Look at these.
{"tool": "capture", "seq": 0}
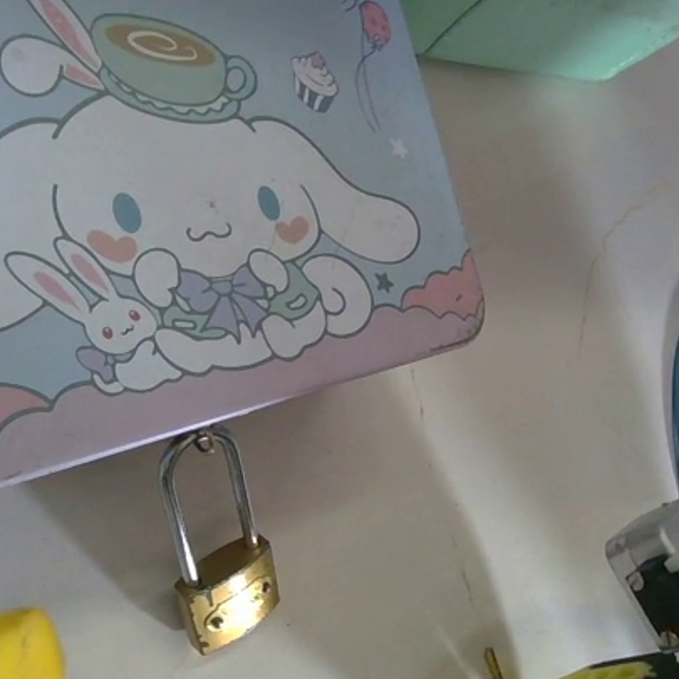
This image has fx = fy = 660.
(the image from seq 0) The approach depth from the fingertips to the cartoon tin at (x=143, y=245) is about 6.5cm.
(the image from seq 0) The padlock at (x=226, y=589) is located 10.9cm from the end effector's fingertips.
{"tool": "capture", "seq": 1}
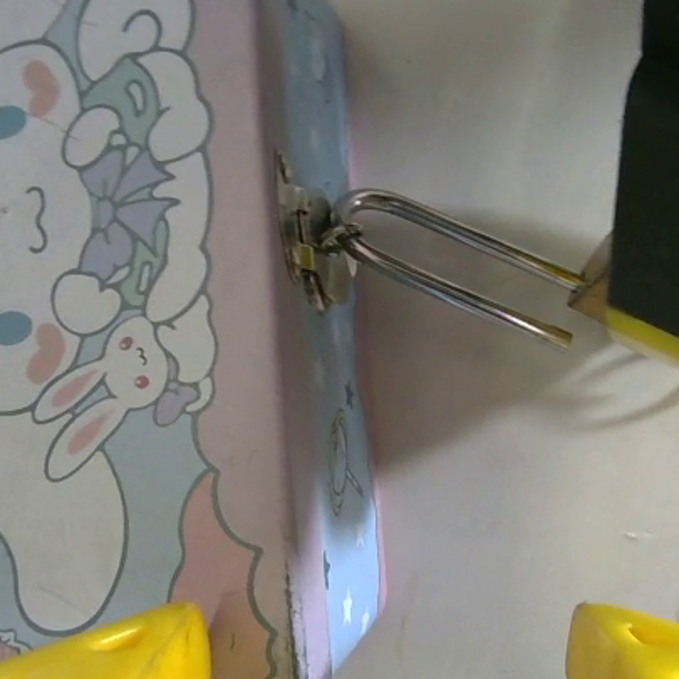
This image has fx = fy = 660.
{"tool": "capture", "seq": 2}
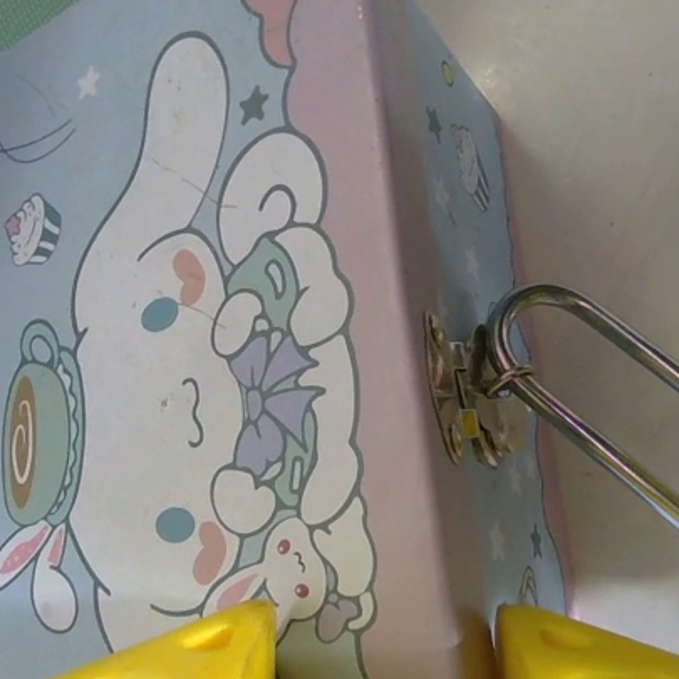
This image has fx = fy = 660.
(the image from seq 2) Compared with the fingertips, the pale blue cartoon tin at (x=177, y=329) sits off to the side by 3.3cm left.
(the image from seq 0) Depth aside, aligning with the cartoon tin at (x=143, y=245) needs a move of 5.0cm left and 4.1cm up.
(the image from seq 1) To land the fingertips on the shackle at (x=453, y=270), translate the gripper 1.7cm right, 2.8cm up and 9.5cm forward.
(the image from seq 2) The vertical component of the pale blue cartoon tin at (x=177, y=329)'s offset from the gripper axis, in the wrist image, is 3.6cm up.
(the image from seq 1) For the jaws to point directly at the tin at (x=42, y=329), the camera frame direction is up.
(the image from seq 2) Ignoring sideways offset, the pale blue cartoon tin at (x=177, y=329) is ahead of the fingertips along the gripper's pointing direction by 2.8cm.
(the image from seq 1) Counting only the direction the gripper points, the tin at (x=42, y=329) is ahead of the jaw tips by 4.1cm.
